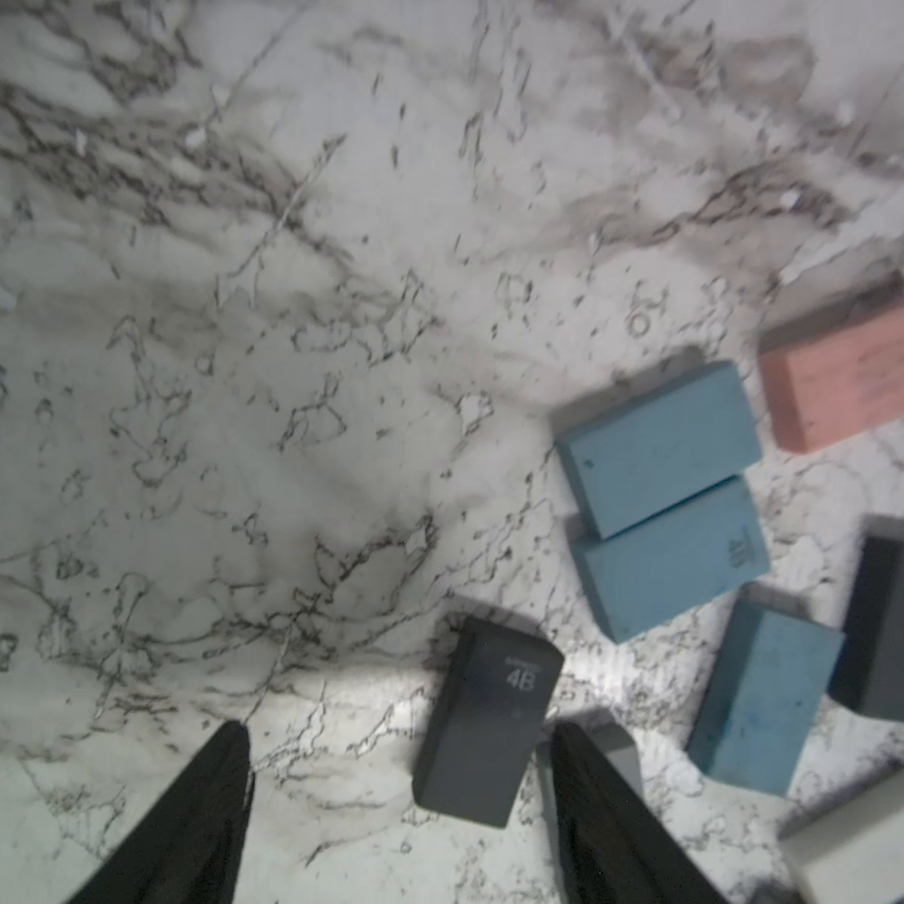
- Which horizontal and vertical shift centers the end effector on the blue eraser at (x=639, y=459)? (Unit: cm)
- 5.8 cm right, then 3.4 cm up.
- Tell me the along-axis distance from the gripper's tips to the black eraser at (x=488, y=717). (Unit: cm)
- About 2.1 cm.
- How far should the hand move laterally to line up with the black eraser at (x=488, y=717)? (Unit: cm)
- 2.3 cm right.
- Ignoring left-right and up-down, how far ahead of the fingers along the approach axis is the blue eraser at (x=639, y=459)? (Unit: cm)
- About 4.4 cm.
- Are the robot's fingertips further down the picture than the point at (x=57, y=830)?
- No.
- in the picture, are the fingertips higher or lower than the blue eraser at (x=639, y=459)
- Lower.
